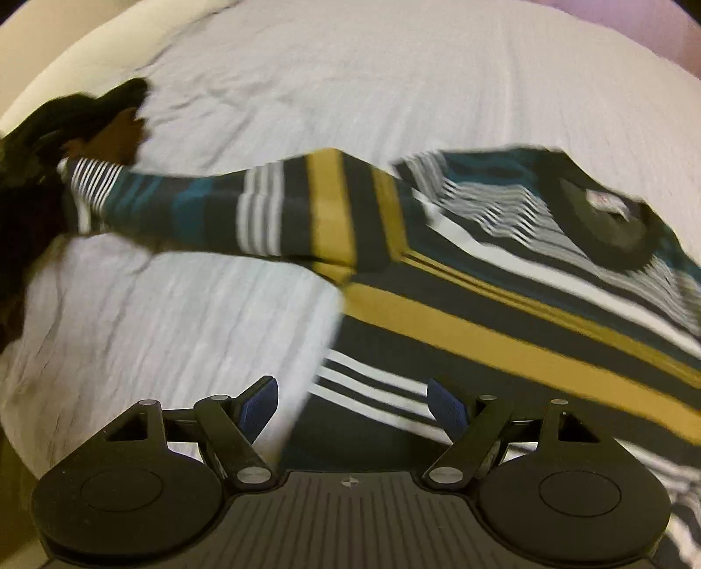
Please compute the straight-line distance between the spot at column 243, row 325 and the sweater at column 481, row 280. Use centimetres. Say it as you would aloud.
=> Twenty centimetres.
Tell me the distance from the viewpoint to the sweater at column 481, row 280. Use centimetres. Say it as you would aloud.
=> Twenty-five centimetres.
Depth-wise, how much farther is the spot at column 372, row 43 than the spot at column 299, row 404 (centimetres)? Say it as you would aloud.
=> Twenty centimetres.
Along the viewing direction, how far away is the spot at column 243, row 325 (centimetres)? Say it as you would aloud.
=> Twenty-seven centimetres.
Could you estimate how far the spot at column 355, row 131 is from the camera (centimetres)? Say it as you would aloud.
=> Thirty-four centimetres.
Could you check if the spot at column 301, row 100 is closer to the camera than 20 centimetres? True or false?
=> False.
What's the distance to the spot at column 184, row 373 from the camera position (centimetres)? Say it as you would aloud.
=> Twenty-six centimetres.
